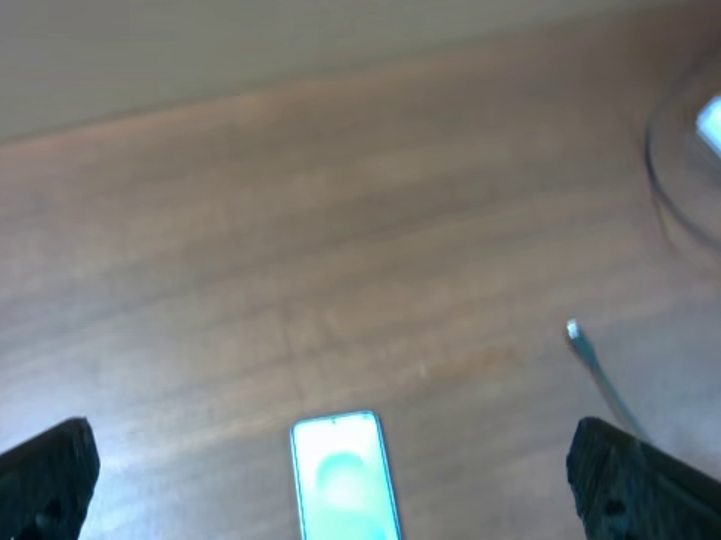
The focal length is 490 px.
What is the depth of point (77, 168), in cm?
52.1
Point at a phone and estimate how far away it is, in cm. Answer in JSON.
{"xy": [341, 467], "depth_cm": 37.5}
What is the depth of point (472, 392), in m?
0.409
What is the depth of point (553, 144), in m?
0.537
